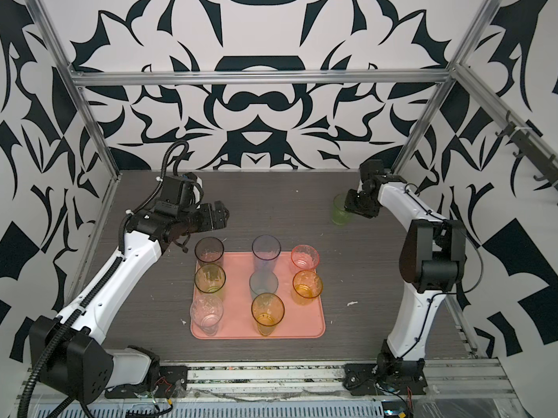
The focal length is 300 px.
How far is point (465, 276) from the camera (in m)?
0.896
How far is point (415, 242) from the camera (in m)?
0.556
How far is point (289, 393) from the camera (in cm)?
74.3
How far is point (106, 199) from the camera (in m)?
1.222
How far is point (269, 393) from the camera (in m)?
0.743
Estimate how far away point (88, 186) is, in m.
1.093
